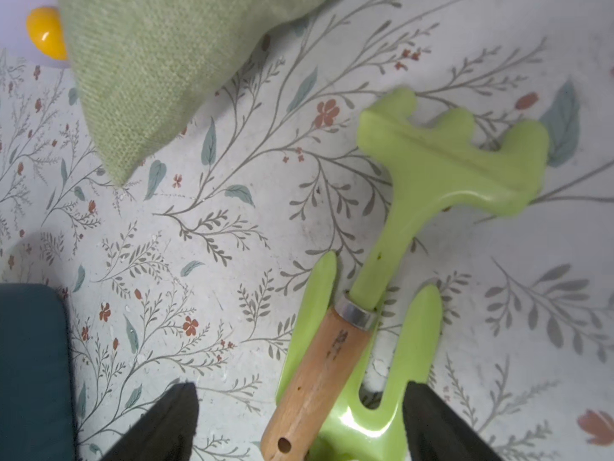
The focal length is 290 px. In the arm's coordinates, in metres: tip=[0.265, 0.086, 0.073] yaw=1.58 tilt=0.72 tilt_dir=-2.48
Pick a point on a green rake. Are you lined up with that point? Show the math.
Green rake: at (447, 166)
Where the gripper would land if it went straight down: (339, 367)
Gap right in the picture ~ 0.046 m
Gap up in the picture ~ 0.080 m
Picture right, in the arm's axes = (cos(yaw), sin(yaw)) = (cos(1.58), sin(1.58)) = (-0.009, 1.000)
Picture up, in the arm's axes = (-sin(yaw), cos(yaw)) = (-1.000, -0.009)
Move = gap right * picture right + gap up * picture up = 0.046 * (-0.009, 1.000) + 0.080 * (-1.000, -0.009) = (-0.080, 0.045) m
Goal = tip + move = (0.265, 0.086) + (-0.080, 0.045) = (0.185, 0.131) m
Length of the move = sqrt((-0.080)**2 + 0.045**2) = 0.092 m
Lined up (within 0.02 m)? 0.092 >= 0.02, so no
